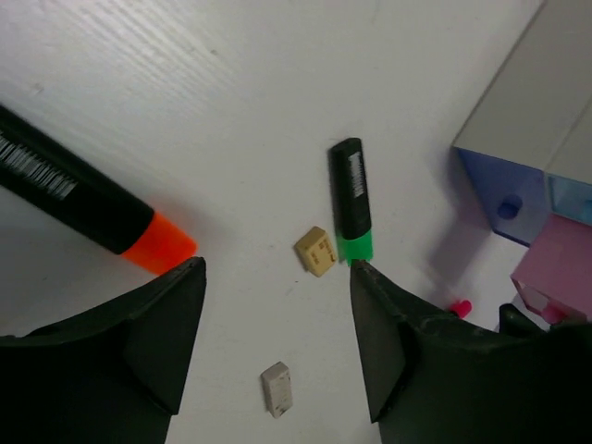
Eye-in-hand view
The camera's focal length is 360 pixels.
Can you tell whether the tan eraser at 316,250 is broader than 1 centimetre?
Yep
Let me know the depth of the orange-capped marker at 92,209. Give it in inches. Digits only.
5.9
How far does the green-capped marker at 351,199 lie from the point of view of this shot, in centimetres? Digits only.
25.7
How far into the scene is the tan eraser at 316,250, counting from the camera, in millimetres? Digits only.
257
